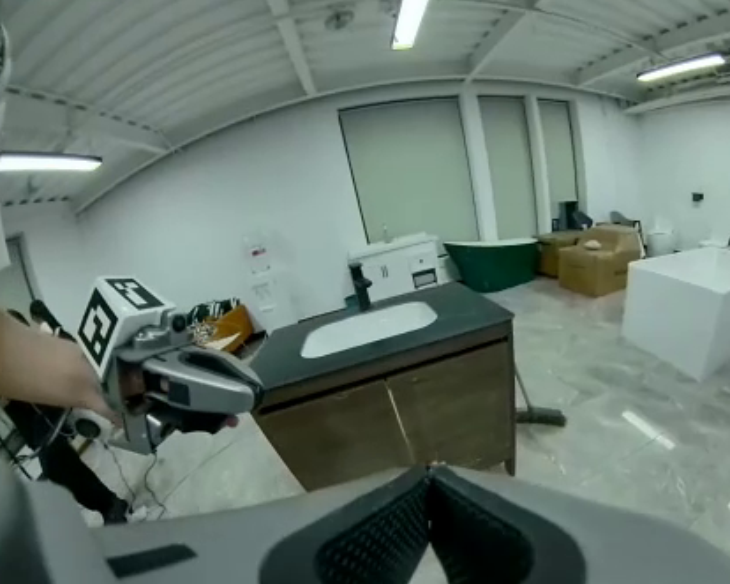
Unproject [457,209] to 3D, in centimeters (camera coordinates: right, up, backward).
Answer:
(120.3, 115.1, -346.0)

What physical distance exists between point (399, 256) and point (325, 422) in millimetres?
2464

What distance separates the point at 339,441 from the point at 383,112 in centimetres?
369.3

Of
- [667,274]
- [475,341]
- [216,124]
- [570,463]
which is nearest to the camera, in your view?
[475,341]

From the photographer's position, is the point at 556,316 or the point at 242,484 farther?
the point at 556,316

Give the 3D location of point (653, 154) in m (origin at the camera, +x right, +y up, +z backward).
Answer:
(4.331, 2.501, -2.595)

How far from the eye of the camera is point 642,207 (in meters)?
3.009

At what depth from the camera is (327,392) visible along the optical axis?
0.705 m

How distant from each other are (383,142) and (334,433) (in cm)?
345.7

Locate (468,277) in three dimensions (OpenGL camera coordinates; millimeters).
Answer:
(1260, 200, -3167)

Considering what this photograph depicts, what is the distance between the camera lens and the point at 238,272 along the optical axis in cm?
356.2

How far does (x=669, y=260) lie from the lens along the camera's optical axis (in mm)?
1175

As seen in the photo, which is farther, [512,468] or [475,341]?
[512,468]

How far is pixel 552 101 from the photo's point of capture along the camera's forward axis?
119.33 inches

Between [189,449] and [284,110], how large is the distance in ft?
11.978

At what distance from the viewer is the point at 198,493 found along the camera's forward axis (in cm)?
125.6

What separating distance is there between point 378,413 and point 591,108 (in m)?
5.028

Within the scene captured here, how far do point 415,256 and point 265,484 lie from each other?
100.10 inches

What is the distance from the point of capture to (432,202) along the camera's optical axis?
3.442 metres

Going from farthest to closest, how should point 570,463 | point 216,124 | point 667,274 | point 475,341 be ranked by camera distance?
1. point 216,124
2. point 667,274
3. point 570,463
4. point 475,341

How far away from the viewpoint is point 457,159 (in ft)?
10.900

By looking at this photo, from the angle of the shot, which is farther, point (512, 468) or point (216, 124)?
point (216, 124)

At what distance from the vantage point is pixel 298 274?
357.2cm
